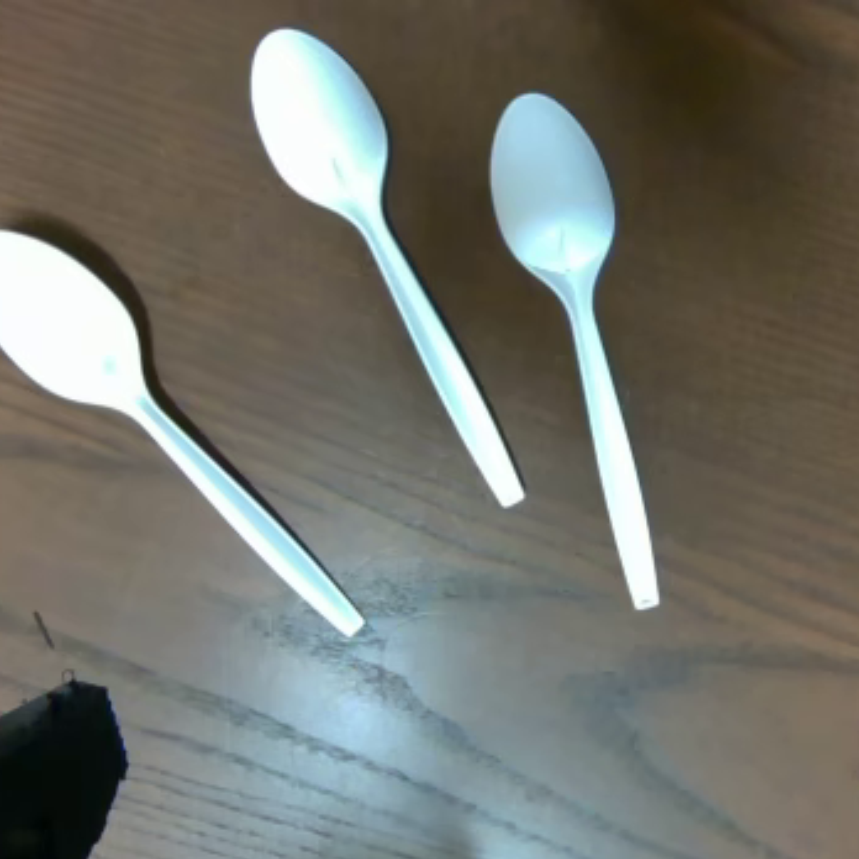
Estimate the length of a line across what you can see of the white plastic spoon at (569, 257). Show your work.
Actual size ≈ 14.9 cm
Endpoints: (524, 98), (651, 544)
Apparent size = sqrt((651 - 524)^2 + (544 - 98)^2) = 464 px
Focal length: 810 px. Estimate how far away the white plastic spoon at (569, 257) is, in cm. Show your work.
Distance from the camera = focal length * actual size / apparent size = 810 * 14.9 / 464 = 26.0 cm
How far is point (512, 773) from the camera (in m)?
0.268
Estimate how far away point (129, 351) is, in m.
0.255
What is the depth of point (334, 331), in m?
0.259
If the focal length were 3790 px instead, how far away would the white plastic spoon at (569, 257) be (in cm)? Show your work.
Distance from the camera = focal length * actual size / apparent size = 3790 * 14.9 / 464 = 121.7 cm
